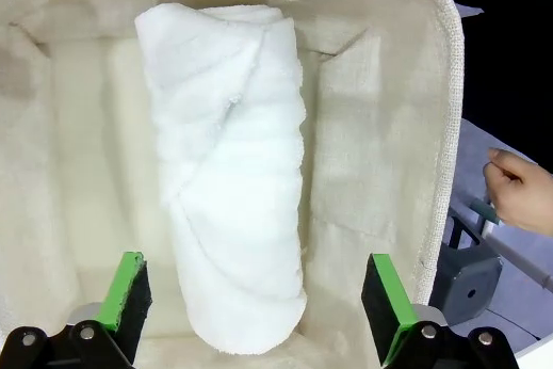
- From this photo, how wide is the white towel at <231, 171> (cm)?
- 7.4 centimetres.
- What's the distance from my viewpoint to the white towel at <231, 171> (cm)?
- 18.8 centimetres.
